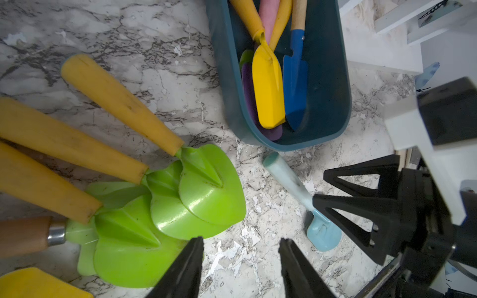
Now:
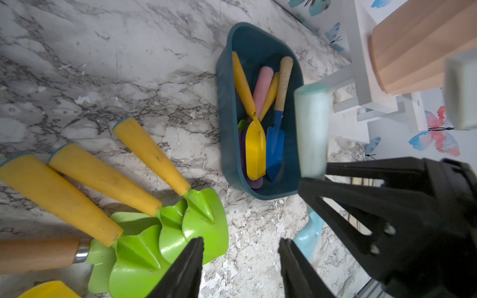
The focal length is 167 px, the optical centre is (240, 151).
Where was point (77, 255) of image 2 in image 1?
[49, 237]
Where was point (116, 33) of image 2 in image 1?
out of view
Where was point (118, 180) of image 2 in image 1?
[80, 141]
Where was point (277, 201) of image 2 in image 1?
[303, 155]
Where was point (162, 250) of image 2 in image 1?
[158, 223]
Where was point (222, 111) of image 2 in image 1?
[214, 38]
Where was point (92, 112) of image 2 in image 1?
[33, 55]
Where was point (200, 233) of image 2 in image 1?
[205, 200]
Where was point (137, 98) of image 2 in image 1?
[93, 31]
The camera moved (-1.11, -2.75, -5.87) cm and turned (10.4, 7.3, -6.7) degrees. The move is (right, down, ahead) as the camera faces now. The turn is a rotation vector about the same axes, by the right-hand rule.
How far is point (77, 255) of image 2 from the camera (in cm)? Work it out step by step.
In image 1: (49, 237)
Lens distortion: small, but non-square pixels can throw off triangulation
Depth ≈ 14.9 cm
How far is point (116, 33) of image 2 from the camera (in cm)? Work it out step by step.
In image 1: out of view, so can't triangulate
Depth ≈ 20.5 cm
